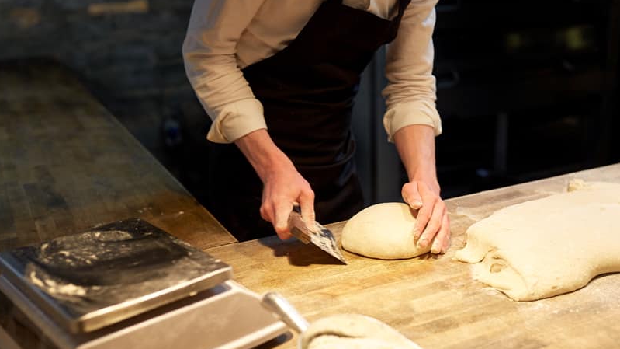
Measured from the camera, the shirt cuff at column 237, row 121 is 2.00 m away.
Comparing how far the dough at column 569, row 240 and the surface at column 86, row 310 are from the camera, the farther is the dough at column 569, row 240.
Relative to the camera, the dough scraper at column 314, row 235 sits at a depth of 1.85 m.
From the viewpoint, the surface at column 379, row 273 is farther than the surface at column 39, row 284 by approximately 0.35 m.
